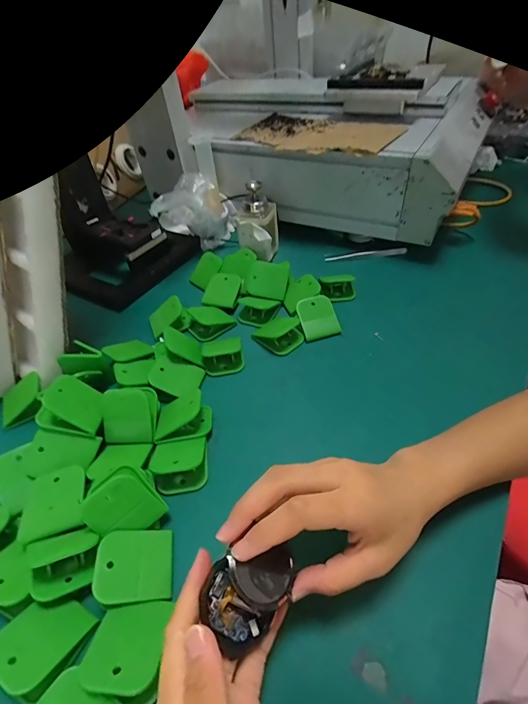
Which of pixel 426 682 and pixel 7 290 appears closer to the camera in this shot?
pixel 426 682

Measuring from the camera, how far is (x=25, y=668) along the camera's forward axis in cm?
22.0

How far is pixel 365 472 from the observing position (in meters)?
0.223

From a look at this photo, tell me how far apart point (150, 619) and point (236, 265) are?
1.334ft

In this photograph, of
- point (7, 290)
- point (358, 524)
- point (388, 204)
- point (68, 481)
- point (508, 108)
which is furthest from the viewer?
point (508, 108)

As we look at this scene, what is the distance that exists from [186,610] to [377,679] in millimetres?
135

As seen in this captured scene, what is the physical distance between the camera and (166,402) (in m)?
0.389

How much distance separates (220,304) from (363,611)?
0.364 metres

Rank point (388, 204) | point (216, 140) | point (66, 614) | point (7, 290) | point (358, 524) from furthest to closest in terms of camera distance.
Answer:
point (216, 140) > point (388, 204) > point (7, 290) > point (66, 614) > point (358, 524)

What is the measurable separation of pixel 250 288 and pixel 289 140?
0.788 ft

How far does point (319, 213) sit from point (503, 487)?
462 mm

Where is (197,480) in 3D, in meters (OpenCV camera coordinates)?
(-0.061, 0.118, 0.321)

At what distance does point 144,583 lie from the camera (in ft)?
0.840

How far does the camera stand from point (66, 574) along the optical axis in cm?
26.2

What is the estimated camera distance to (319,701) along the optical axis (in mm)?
218

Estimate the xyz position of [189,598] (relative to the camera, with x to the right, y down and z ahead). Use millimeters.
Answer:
(-43, 143, 202)

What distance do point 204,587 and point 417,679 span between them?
0.147 m

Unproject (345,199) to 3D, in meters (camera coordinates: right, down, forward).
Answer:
(0.123, -0.232, 0.531)

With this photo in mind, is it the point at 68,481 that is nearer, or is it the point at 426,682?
the point at 426,682

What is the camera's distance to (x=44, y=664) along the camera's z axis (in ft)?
0.735

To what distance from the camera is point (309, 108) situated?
0.604 m

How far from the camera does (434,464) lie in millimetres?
264

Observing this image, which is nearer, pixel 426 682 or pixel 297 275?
pixel 426 682
